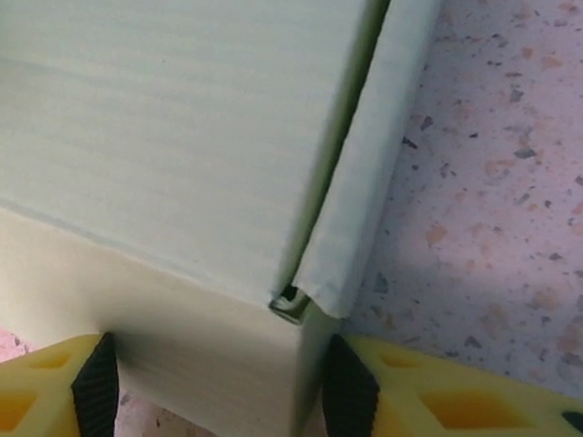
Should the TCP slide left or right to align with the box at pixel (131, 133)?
left

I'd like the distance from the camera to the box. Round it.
It's 8 centimeters away.

